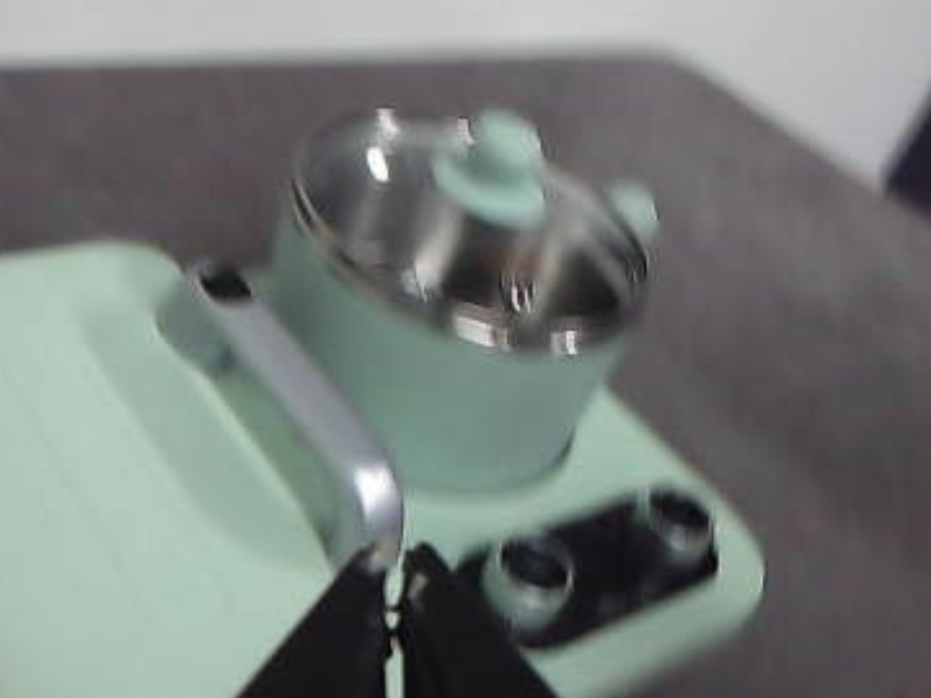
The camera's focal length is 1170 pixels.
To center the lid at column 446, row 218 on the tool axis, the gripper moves 20 millimeters right and 63 millimeters down.
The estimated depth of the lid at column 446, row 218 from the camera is 477 millimeters.
